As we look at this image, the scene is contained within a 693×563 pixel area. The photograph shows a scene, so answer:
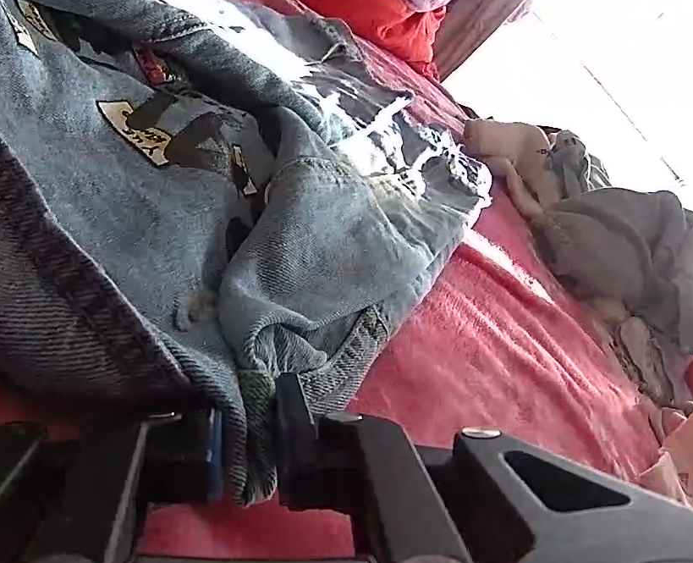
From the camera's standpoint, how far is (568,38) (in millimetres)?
3259

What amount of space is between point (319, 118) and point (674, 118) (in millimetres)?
3496

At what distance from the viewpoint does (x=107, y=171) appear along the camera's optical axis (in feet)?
0.573

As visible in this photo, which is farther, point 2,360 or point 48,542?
point 2,360

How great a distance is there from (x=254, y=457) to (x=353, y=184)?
0.175 m

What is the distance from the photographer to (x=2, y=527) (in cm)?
6.1

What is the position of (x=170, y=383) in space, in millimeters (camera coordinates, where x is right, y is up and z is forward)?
(-31, -19, 110)

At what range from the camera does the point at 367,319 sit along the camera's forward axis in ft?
0.789

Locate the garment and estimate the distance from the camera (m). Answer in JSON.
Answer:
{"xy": [104, 159], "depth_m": 0.178}

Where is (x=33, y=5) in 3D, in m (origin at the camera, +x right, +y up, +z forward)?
(-0.115, 0.104, 0.199)

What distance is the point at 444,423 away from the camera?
25.4 cm

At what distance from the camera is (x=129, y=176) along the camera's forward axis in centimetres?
18.1

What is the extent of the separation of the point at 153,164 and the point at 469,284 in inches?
9.35

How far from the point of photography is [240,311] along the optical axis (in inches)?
6.01

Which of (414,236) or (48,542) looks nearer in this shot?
(48,542)

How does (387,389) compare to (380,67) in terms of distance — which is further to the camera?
(380,67)

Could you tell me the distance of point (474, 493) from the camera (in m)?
0.080

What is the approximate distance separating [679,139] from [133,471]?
372.1cm
